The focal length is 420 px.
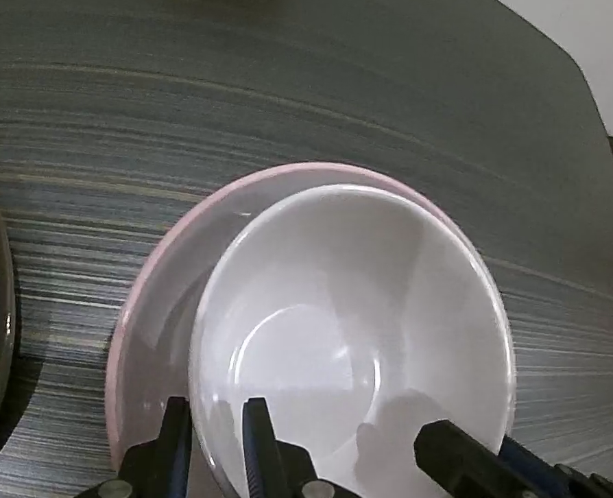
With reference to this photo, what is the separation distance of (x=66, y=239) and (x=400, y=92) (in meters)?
0.24

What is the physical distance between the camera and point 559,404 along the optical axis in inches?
11.23

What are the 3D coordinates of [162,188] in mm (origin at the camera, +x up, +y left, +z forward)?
(31, 70, 200)

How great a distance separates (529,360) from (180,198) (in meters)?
0.26

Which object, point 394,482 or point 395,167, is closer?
point 394,482

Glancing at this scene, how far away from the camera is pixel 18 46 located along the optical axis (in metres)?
0.19

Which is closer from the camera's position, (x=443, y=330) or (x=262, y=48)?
(x=443, y=330)

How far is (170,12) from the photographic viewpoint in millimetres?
235

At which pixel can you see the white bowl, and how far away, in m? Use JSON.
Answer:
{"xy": [353, 317], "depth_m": 0.176}

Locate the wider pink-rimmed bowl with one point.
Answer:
(154, 290)

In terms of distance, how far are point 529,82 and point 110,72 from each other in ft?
1.34

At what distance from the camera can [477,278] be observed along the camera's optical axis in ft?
0.51

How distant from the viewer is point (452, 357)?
0.17 m

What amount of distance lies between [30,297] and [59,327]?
0.78 inches

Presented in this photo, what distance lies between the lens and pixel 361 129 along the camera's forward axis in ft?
0.86

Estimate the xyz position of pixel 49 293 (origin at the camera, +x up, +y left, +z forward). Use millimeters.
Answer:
(-18, 114, 164)

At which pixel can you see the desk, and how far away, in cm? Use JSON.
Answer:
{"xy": [223, 98], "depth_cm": 22.9}

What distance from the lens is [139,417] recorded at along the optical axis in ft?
0.43

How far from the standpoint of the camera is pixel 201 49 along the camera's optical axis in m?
0.23

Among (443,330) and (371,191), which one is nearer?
(371,191)
